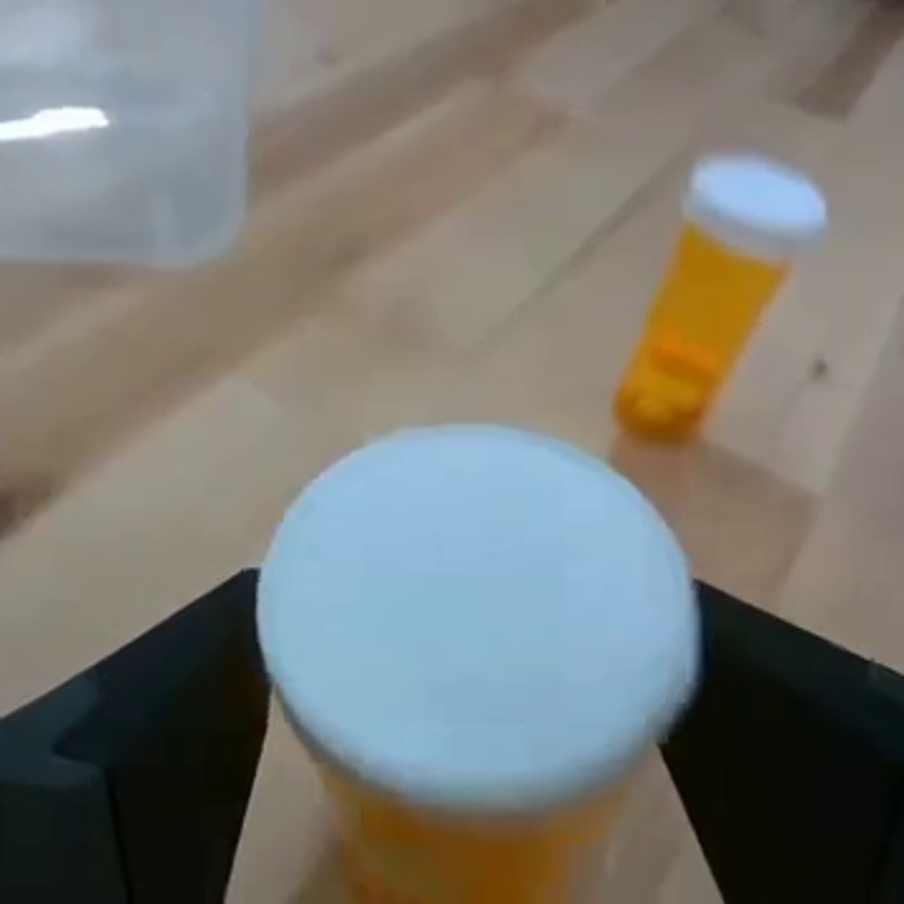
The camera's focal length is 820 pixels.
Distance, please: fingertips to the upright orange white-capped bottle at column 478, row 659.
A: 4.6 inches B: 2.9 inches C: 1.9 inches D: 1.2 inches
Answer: D
